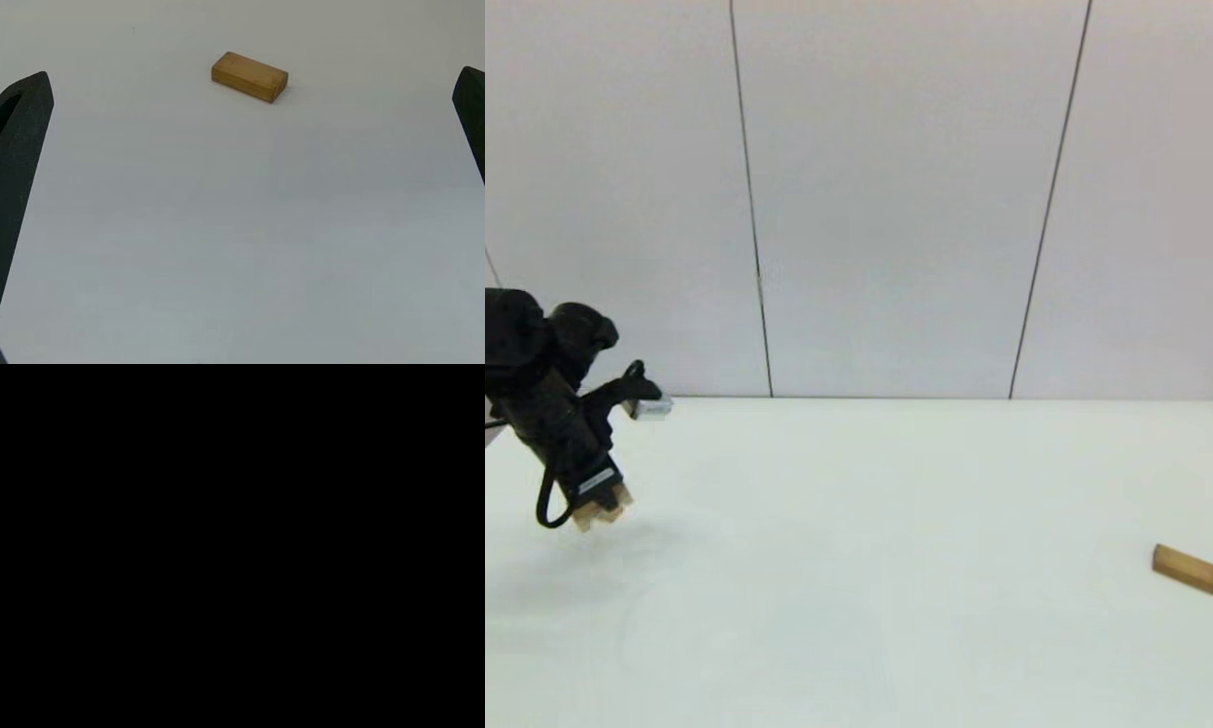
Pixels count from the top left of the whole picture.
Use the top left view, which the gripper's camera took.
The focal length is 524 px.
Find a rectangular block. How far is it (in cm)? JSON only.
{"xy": [250, 76], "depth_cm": 43.1}
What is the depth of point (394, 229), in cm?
32.7
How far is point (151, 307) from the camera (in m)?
0.288
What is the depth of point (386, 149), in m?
0.384
